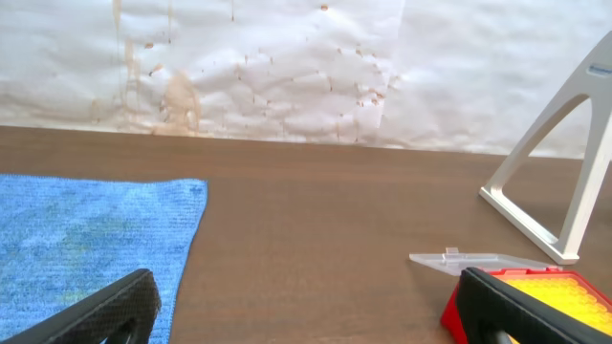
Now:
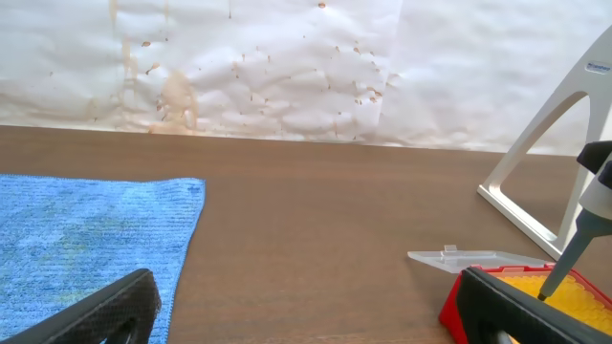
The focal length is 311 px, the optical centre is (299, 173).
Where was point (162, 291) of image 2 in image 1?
[163, 292]
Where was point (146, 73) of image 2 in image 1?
[149, 74]
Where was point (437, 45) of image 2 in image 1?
[439, 47]
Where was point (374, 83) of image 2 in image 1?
[376, 85]
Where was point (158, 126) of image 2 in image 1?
[160, 127]
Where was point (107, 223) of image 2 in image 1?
[110, 223]
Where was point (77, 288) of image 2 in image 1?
[80, 288]
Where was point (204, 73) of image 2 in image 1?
[206, 74]
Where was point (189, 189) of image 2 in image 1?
[191, 190]
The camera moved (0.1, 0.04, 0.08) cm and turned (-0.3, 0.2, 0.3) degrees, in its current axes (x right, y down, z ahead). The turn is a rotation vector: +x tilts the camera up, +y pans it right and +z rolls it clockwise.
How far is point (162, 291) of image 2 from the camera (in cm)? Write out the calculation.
In image 1: (163, 292)
Lens distortion: small
Without the rotation = (163, 292) rotated by (0.3, -0.2, -0.3) degrees = (163, 291)
Parallax in x = 163 − 162 = 1 px, too small to triangulate
Depth ≈ 28.2 cm
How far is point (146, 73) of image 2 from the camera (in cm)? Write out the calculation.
In image 1: (149, 74)
Lens distortion: small
Without the rotation = (149, 74) rotated by (0.3, -0.2, -0.3) degrees = (147, 73)
Parallax in x = 147 − 146 = 1 px, too small to triangulate
Depth ≈ 53.6 cm
